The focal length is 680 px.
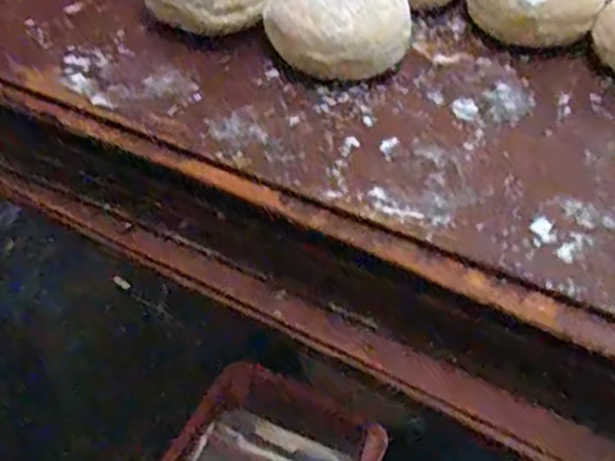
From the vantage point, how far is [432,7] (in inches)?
19.25

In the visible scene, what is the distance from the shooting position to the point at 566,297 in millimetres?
332

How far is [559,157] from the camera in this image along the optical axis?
1.304 feet

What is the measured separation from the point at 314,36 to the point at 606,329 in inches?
8.99

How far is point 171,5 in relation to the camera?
43.9cm

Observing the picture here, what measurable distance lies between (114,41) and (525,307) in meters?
0.304

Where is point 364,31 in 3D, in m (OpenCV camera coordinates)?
(0.033, -0.114, 0.409)

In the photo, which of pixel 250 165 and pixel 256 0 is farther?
pixel 256 0

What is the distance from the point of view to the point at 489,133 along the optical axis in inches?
16.16

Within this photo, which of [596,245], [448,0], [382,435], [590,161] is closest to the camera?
[596,245]

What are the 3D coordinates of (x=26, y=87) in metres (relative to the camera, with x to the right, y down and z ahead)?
(-0.171, -0.085, 0.427)

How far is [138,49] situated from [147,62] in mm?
16

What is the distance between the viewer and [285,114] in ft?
1.358

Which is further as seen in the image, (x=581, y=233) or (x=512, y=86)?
(x=512, y=86)

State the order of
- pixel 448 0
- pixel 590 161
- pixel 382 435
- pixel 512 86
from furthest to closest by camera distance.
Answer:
pixel 382 435 → pixel 448 0 → pixel 512 86 → pixel 590 161

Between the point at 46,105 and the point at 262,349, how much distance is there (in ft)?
1.169

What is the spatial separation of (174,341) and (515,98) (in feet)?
1.422

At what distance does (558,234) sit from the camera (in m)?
0.358

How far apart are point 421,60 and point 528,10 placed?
71 millimetres

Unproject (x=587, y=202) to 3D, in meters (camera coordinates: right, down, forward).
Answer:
(0.153, -0.015, 0.375)

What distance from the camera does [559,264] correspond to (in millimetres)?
345

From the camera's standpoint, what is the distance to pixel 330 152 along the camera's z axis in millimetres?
393

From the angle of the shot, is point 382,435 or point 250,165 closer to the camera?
point 250,165
